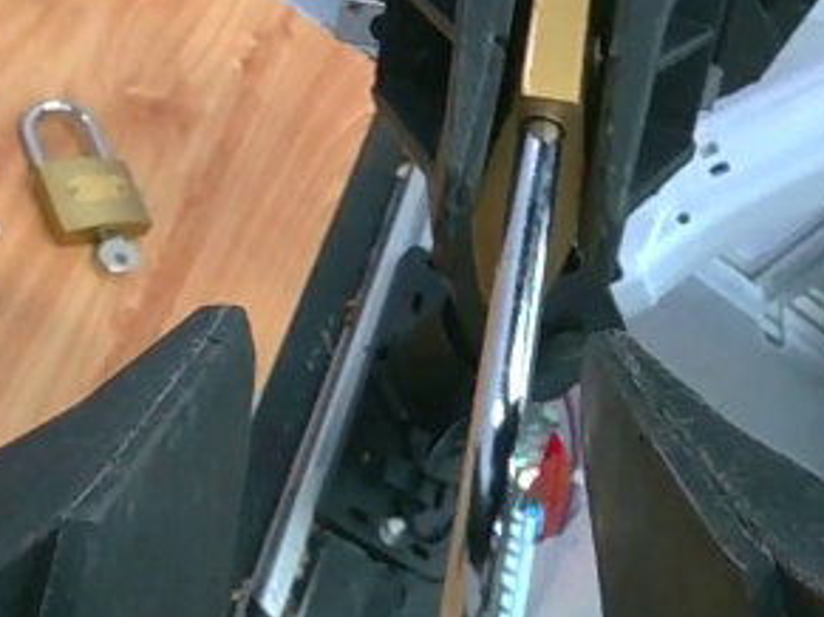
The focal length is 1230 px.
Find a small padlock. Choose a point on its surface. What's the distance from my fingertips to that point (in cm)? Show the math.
Where the fingertips would meet: pixel (403, 341), depth: about 14.9 cm
Small padlock: pixel (92, 196), depth: about 58.5 cm
Forward = object depth - fingertip depth = 58.5 - 14.9 = 43.6 cm
Right of the fingertips: about -15.1 cm
Down from the fingertips: about -1.4 cm
Straight-line distance = sqrt(forward^2 + right^2 + down^2) = sqrt(43.6^2 + (-15.1)^2 + (-1.4)^2) = 46.2 cm
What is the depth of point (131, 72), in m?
0.674
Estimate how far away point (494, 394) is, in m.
0.153
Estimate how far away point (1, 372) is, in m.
0.515
